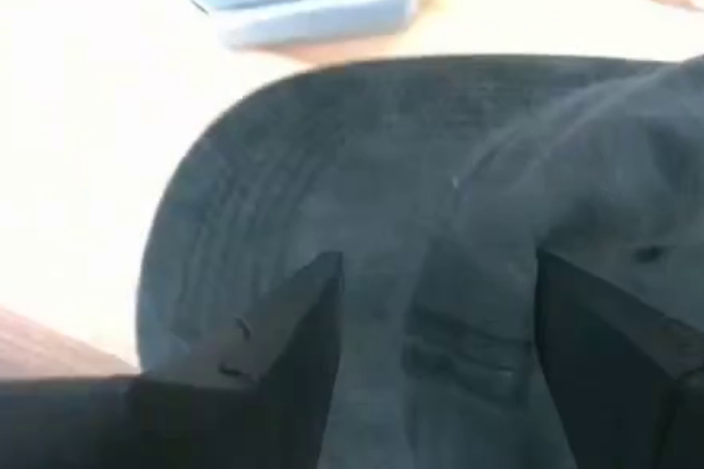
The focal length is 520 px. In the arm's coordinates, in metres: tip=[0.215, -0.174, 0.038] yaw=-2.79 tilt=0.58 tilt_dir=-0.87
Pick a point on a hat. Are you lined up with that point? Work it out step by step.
Hat: at (700, 173)
Spot straight below the gripper: (463, 275)
Error right in the picture ≈ 0.062 m
Error up in the picture ≈ 0.025 m
Picture right, in the arm's axes = (cos(yaw), sin(yaw)) = (cos(-2.79), sin(-2.79)) = (-0.939, -0.344)
Picture up, in the arm's axes = (-sin(yaw), cos(yaw)) = (0.344, -0.939)
Move = error right * picture right + error up * picture up = 0.062 * (-0.939, -0.344) + 0.025 * (0.344, -0.939) = (-0.050, -0.045) m
New position = tip + move = (0.215, -0.174) + (-0.050, -0.045) = (0.165, -0.219) m
Length of the move = sqrt((-0.050)^2 + (-0.045)^2) = 0.067 m
Lined up (within 0.02 m)? 0.067 >= 0.02, so no
